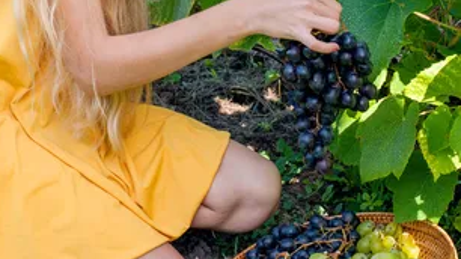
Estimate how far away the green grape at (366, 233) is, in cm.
230.5
